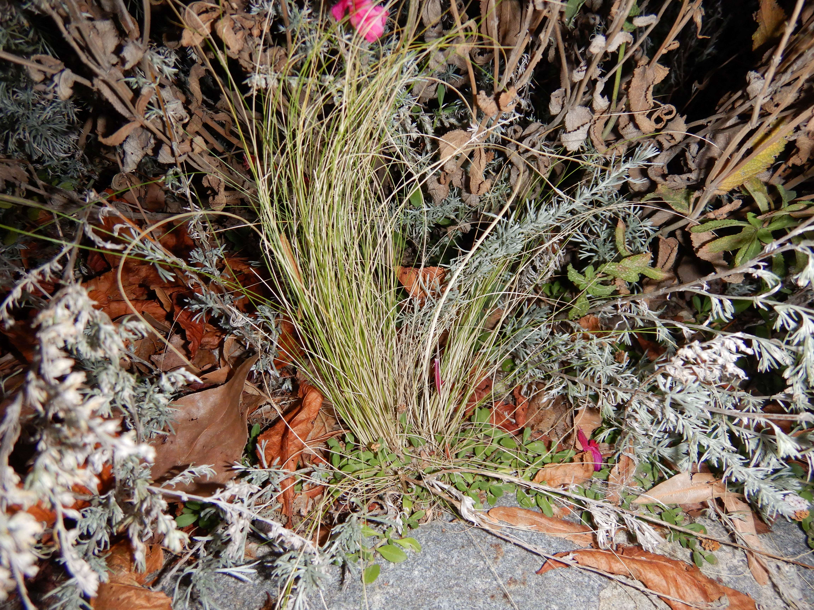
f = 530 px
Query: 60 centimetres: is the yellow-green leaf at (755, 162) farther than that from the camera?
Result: nope
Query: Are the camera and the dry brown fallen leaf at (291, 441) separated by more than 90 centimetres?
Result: nope
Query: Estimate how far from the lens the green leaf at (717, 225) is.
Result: 40.4 centimetres
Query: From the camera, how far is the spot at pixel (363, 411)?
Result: 42.5 centimetres
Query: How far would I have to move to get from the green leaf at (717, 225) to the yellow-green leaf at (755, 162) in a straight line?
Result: 5.1 centimetres
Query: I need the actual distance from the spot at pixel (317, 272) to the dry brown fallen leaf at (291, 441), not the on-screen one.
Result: 13.7 centimetres
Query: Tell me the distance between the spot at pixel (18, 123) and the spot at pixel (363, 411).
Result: 37.3 centimetres
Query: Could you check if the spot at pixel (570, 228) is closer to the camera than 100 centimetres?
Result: yep
